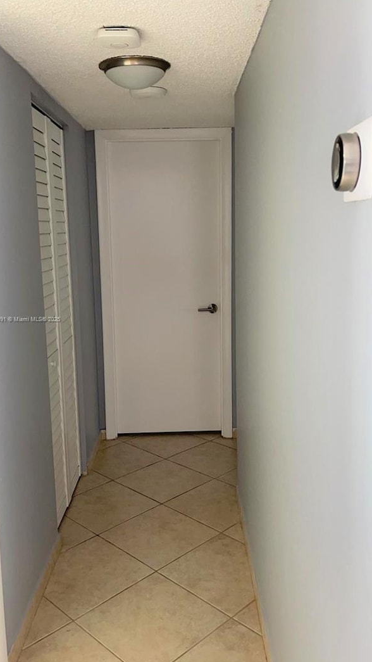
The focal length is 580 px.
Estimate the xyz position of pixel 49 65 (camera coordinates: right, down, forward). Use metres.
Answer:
(-0.54, -1.06, 2.31)

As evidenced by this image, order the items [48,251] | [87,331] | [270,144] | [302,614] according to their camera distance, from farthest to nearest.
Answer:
[87,331] → [48,251] → [270,144] → [302,614]

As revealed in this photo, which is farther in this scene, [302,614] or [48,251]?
[48,251]

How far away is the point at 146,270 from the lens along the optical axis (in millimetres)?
4146

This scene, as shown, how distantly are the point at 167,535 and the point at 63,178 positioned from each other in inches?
78.5

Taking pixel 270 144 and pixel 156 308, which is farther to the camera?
pixel 156 308

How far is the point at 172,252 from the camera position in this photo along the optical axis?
412 cm

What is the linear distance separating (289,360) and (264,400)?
0.54 m

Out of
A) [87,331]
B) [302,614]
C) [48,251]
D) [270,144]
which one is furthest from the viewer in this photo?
[87,331]

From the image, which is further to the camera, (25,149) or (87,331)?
(87,331)

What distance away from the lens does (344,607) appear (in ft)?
3.50

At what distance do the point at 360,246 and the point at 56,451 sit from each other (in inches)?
93.7

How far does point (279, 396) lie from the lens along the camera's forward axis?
172cm

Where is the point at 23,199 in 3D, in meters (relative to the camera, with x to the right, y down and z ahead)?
(-0.65, -0.52, 2.31)

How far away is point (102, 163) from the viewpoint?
398 cm

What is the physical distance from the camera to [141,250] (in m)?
4.12

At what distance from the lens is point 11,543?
2086mm

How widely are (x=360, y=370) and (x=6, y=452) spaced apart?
1.48 metres

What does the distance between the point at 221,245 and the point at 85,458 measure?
67.1 inches

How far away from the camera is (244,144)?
255 cm

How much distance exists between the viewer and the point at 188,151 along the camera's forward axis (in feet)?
13.2

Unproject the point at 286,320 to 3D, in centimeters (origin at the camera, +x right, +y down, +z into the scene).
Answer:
(27, -3, 157)

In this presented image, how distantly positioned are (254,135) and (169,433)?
268 centimetres
